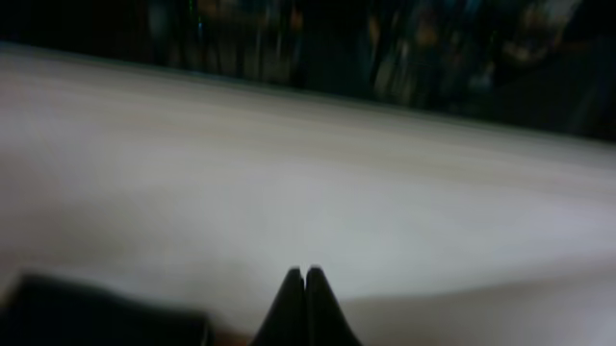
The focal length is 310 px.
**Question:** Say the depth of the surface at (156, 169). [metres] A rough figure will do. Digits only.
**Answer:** 0.31

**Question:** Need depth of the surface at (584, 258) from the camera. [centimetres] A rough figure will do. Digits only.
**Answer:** 35

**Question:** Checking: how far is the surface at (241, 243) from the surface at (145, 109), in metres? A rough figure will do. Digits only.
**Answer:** 0.18

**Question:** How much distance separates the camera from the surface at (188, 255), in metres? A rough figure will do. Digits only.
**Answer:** 0.38

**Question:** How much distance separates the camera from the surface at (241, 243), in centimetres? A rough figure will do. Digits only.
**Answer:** 36

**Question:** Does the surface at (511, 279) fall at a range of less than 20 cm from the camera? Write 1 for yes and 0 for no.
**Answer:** 0

